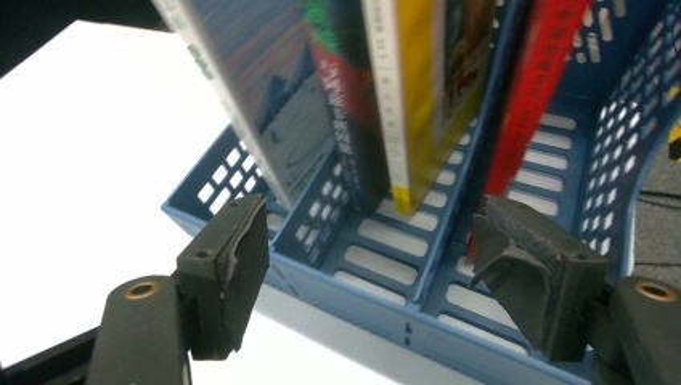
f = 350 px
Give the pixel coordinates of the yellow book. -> x=413, y=97
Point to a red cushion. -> I can't see the red cushion here.
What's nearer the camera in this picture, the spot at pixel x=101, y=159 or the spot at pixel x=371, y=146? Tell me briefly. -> The spot at pixel x=371, y=146 is closer to the camera.
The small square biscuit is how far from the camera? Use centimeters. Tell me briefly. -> I'd need a view that shows the small square biscuit, and this one doesn't.
